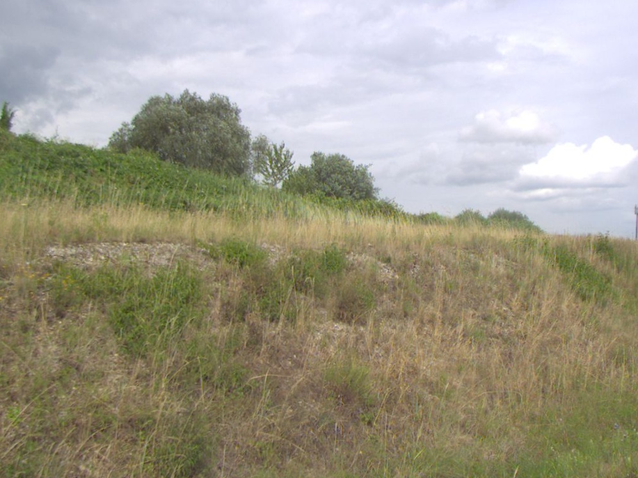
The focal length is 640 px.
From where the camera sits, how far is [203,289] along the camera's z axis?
23.6 feet

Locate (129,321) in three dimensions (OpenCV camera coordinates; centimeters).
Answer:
(-189, 80, 633)

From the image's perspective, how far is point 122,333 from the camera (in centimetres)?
620

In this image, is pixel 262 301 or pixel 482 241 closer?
pixel 262 301

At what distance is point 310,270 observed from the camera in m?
8.63

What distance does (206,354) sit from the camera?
20.3ft

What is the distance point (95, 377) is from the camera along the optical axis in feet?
18.4

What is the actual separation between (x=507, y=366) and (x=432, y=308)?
135 cm

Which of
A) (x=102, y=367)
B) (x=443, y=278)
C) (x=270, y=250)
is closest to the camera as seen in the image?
(x=102, y=367)

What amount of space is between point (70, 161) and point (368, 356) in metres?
17.0

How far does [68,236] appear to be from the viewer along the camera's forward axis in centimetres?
774

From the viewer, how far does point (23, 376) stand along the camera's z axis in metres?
5.28

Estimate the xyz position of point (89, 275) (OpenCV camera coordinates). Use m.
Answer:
(-2.40, 0.37, 6.66)

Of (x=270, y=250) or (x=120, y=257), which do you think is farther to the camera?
(x=270, y=250)

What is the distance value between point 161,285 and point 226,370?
133 centimetres

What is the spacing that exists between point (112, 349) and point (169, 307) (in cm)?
78

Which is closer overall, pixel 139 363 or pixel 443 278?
pixel 139 363

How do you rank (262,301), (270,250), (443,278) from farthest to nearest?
(443,278)
(270,250)
(262,301)

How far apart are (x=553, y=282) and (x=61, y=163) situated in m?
15.9

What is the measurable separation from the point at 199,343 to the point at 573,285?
33.1 feet

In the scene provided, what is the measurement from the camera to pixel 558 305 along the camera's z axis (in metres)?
12.5

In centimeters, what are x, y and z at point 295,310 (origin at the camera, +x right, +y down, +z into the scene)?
(-28, 84, 768)

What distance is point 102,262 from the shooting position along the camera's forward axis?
7147 mm
